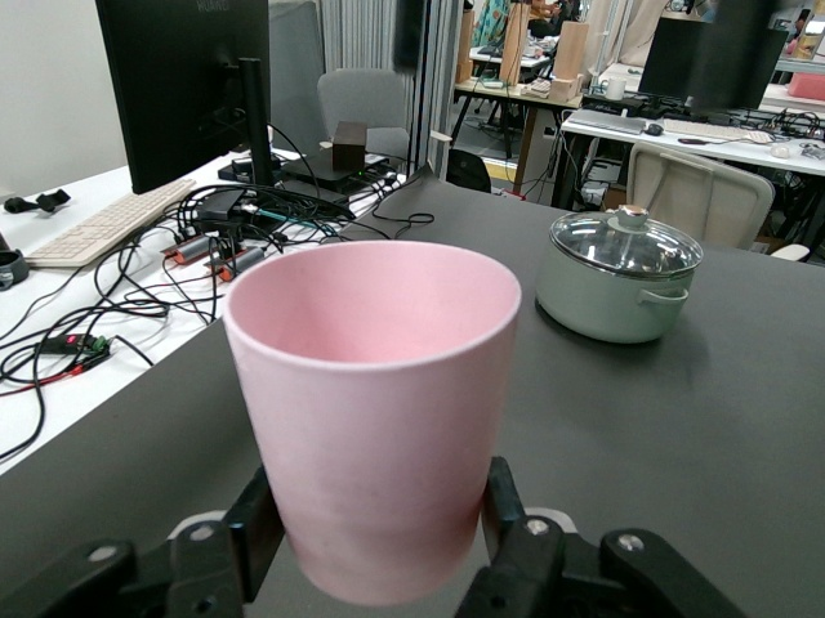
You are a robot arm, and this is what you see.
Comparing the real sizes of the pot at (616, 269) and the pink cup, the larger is the pot.
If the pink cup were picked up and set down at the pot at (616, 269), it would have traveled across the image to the right.
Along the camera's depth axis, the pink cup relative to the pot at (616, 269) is closer.
